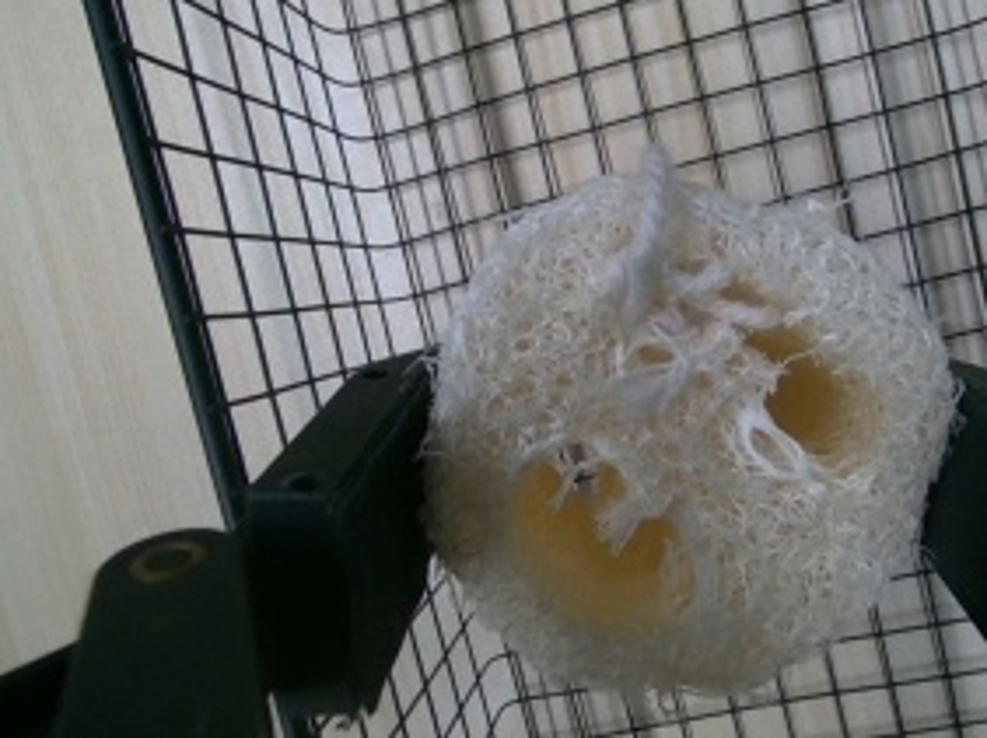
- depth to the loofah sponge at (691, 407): 6.9 cm
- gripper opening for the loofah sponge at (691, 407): 5.1 cm
